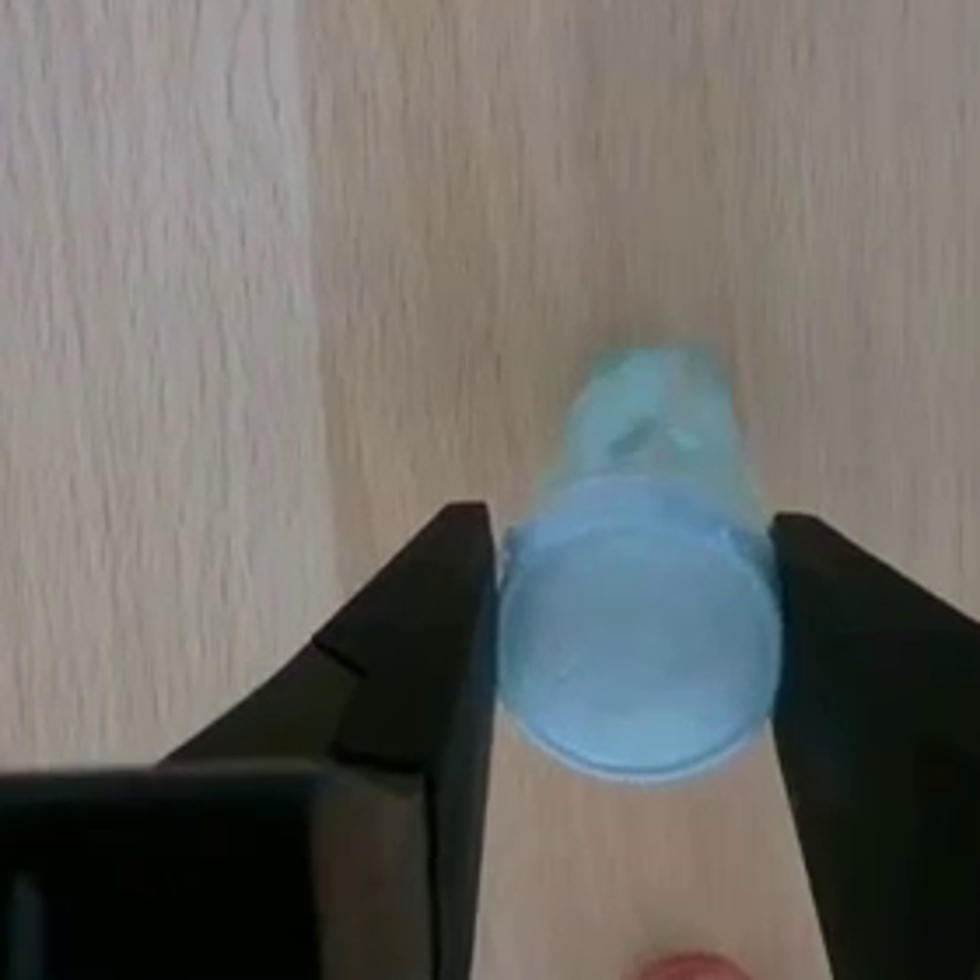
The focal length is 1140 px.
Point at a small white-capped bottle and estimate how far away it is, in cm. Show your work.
Position in the image: (638, 645)
Endpoints: (502, 565), (771, 565)
Apparent span = 771 - 502 = 269 px
Physical span: about 2.3 cm
Distance = focal length * physical span / apparent span = 1140 * 2.3 / 269 = 9.7 cm
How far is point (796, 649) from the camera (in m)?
0.097
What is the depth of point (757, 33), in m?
0.156
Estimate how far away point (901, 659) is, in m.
0.077
